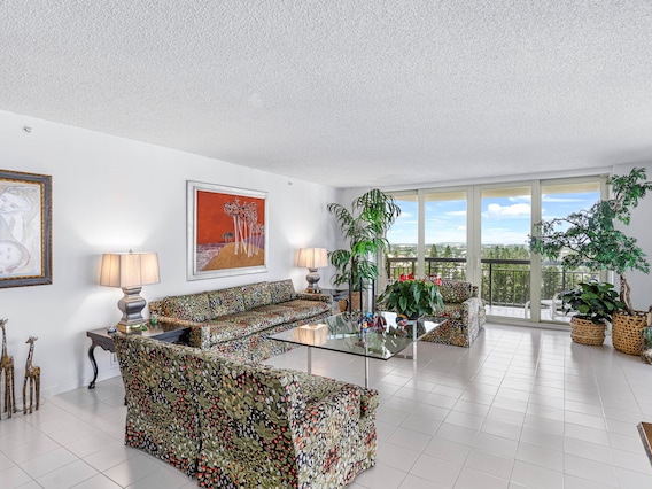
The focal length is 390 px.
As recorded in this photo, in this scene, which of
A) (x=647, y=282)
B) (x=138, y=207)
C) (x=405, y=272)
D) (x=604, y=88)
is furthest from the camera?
(x=405, y=272)

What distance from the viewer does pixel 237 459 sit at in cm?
198

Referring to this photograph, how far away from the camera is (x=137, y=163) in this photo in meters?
3.97

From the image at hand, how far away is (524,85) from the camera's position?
262 cm

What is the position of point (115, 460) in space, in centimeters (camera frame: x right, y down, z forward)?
(-130, 133, 235)

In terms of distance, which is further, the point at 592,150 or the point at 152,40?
the point at 592,150

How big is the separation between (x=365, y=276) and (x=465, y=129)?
3175 millimetres

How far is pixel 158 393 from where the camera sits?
2.27 metres

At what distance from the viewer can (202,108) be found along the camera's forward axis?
2996mm

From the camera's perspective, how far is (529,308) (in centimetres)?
619

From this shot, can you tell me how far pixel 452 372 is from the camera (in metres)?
4.03

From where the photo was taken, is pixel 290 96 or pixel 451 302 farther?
pixel 451 302

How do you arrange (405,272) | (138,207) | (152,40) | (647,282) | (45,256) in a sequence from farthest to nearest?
1. (405,272)
2. (647,282)
3. (138,207)
4. (45,256)
5. (152,40)

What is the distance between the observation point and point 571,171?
572cm

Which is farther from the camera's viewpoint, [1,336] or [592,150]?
[592,150]

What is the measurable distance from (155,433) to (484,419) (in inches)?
92.1

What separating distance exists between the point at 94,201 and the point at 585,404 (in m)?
4.66

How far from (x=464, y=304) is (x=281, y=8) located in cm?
428

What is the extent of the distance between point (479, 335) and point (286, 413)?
4514 millimetres

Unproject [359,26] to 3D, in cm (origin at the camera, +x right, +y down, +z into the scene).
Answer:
(16, -105, 188)

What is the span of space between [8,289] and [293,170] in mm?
3601

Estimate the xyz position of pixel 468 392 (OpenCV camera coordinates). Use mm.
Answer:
(1270, 1316, 3518)

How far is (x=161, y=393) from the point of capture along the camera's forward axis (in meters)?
2.26
